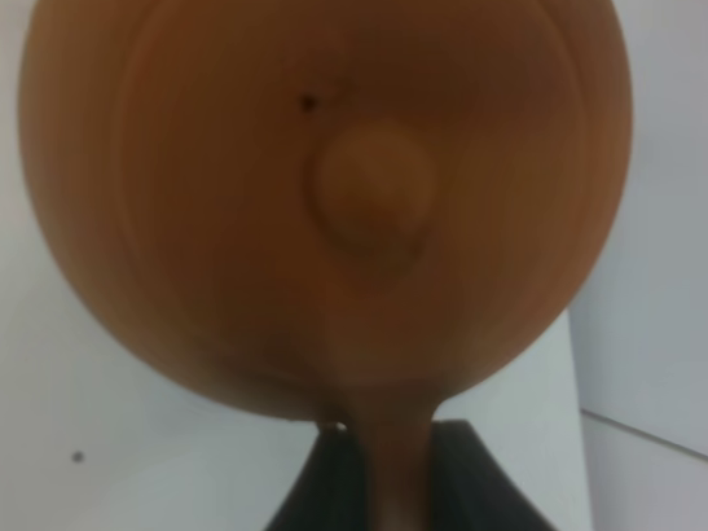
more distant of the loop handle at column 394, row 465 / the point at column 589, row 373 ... point at column 589, row 373
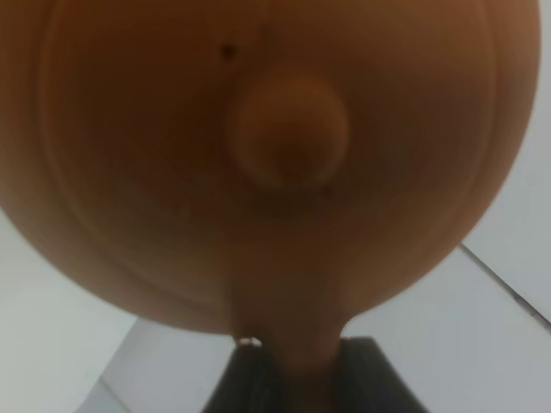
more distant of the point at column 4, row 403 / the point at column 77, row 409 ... point at column 77, row 409
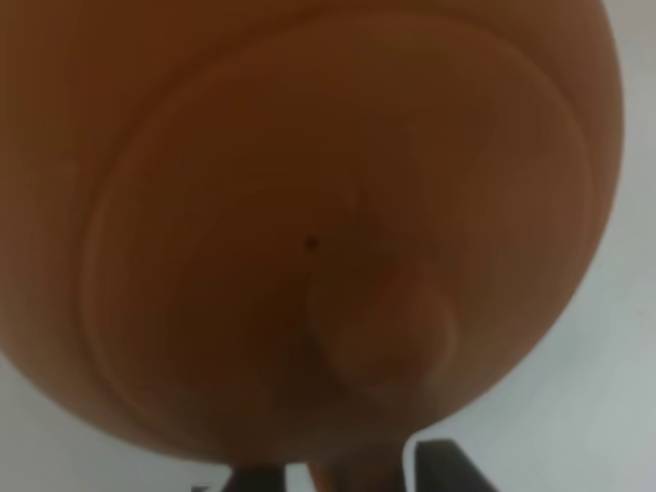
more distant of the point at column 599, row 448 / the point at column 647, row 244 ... point at column 599, row 448
